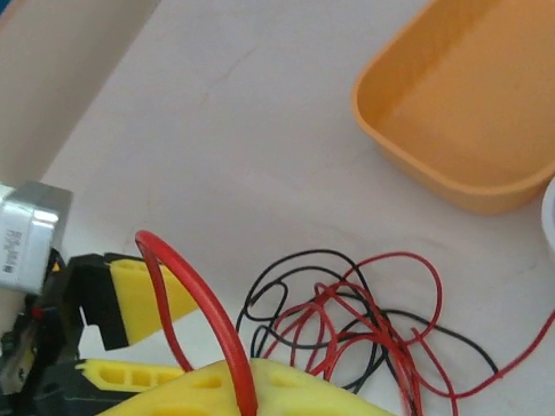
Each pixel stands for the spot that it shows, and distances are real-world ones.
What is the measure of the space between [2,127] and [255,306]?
17.35 inches

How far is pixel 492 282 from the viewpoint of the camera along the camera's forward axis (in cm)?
33.9

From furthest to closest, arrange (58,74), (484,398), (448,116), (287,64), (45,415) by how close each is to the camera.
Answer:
(58,74)
(287,64)
(448,116)
(484,398)
(45,415)

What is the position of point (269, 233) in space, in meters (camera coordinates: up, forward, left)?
(-0.024, 0.422, 0.008)

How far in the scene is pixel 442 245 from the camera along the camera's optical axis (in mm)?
363

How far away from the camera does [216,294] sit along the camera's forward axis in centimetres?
41.6

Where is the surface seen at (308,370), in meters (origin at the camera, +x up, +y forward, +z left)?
(-0.130, 0.356, -0.024)

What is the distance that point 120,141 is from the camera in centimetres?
55.2

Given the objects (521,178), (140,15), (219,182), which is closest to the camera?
(521,178)

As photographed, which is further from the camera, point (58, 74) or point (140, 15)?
point (140, 15)

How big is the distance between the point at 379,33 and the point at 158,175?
27.9 cm

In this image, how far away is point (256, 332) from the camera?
38.1 cm

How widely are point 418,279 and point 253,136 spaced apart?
223 mm

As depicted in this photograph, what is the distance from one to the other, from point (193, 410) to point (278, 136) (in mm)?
410

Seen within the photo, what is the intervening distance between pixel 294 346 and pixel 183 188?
0.703 ft

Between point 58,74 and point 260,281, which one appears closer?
point 260,281

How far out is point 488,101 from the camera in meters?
0.40

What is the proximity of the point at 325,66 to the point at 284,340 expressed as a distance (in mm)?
284

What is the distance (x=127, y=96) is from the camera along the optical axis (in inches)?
22.94

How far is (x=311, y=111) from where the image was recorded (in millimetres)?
464

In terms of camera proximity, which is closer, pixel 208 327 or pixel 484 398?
pixel 484 398

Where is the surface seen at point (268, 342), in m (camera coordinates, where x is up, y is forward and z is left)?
(-0.114, 0.379, 0.008)

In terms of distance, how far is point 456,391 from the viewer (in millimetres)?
318
